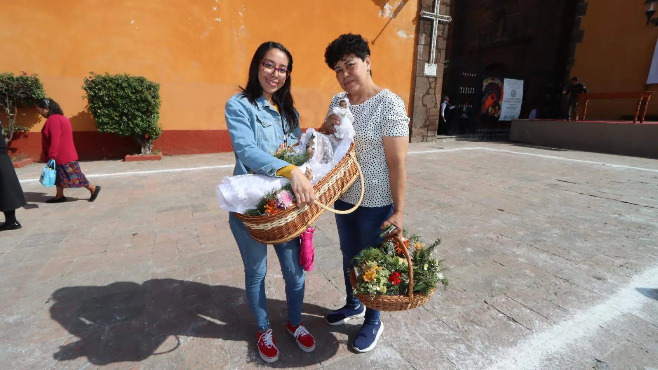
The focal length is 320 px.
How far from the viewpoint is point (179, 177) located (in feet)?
20.5

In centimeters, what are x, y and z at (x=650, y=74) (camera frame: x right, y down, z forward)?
(1256, -431, 1259)

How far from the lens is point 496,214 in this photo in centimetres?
440

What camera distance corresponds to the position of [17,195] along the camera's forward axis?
3.86 m

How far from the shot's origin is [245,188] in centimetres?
147

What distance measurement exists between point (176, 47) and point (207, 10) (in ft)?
3.95

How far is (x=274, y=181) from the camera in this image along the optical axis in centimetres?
151

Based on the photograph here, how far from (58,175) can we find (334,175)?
5.10 meters

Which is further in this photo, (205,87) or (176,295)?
(205,87)

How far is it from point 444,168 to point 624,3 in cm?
1314

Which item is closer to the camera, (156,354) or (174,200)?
(156,354)

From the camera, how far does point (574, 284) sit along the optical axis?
8.98 ft

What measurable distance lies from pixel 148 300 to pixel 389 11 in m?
10.6

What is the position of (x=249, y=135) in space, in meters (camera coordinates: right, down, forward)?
(-0.41, -0.26, 1.67)

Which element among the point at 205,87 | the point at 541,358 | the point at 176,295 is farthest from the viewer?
the point at 205,87

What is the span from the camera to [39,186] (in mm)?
5574

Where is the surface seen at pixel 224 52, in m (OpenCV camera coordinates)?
(-2.71, -3.44, 8.36)

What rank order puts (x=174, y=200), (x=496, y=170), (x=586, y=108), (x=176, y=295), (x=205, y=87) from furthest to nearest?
1. (x=586, y=108)
2. (x=205, y=87)
3. (x=496, y=170)
4. (x=174, y=200)
5. (x=176, y=295)

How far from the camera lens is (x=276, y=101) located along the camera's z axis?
6.40 ft

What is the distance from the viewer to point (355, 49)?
5.61 ft

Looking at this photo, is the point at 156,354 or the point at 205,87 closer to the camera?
the point at 156,354

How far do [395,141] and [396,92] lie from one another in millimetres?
9989

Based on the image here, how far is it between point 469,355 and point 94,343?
239cm
